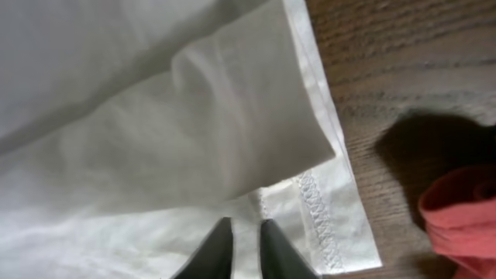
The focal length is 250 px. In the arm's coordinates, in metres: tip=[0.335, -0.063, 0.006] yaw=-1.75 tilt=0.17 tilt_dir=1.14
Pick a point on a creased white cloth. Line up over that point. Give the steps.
Creased white cloth: pixel (209, 131)
Going straight down, the gripper lands at: (252, 203)
Gap right in the picture ≈ -0.017 m
Gap up in the picture ≈ 0.033 m
Picture right, in the arm's axes = (cos(yaw), sin(yaw)) = (cos(-1.75), sin(-1.75)) = (-0.178, -0.984)
Picture up, in the arm's axes = (-sin(yaw), cos(yaw)) = (0.984, -0.178)
Move = gap right × picture right + gap up × picture up = -0.017 × (-0.178, -0.984) + 0.033 × (0.984, -0.178) = (0.035, 0.011) m
Target = tip + move = (0.335, -0.063) + (0.035, 0.011) = (0.370, -0.052) m
Distance to move = √(0.035² + 0.011²) = 0.037 m
Lined up already (within 0.02 m)? 0.037 ≥ 0.02, so no
